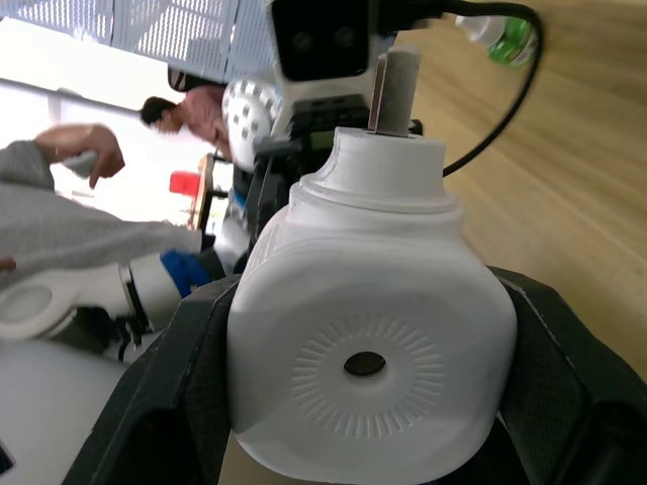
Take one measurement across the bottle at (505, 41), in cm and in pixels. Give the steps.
Physical size ~ 5.9 cm
Opposite edges: (472, 41), (536, 41)
Size in the image = 536 - 472 = 64 px
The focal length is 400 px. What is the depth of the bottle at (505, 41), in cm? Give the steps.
Depth = focal length * physical size / size in the image = 400 * 5.9 / 64 = 36.9 cm
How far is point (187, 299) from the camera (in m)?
0.080
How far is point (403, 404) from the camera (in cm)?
8.0
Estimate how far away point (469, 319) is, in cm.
7.1
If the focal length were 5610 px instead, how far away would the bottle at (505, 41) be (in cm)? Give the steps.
Depth = focal length * physical size / size in the image = 5610 * 5.9 / 64 = 517.2 cm
